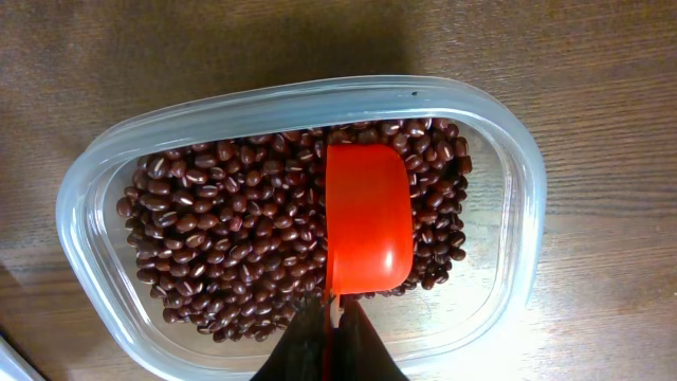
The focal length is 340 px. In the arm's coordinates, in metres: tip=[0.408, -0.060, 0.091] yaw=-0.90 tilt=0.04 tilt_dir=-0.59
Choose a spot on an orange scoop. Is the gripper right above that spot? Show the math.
Orange scoop: pixel (367, 200)
Going straight down, the gripper lands at: (332, 270)
Error right in the image ≈ 0.012 m
Error up in the image ≈ 0.021 m
Image right, in the arm's axes = (cos(yaw), sin(yaw)) = (cos(-0.90), sin(-0.90)) = (0.622, -0.783)
Image up, in the arm's axes = (-sin(yaw), cos(yaw)) = (0.783, 0.622)
Move = error right · image right + error up · image up = 0.012 · (0.622, -0.783) + 0.021 · (0.783, 0.622) = (0.024, 0.004) m
Goal = tip + move = (0.408, -0.060) + (0.024, 0.004) = (0.432, -0.056) m
Distance to move = √(0.024² + 0.004²) = 0.024 m
Lined up (within 0.02 m)? 0.024 ≥ 0.02, so no
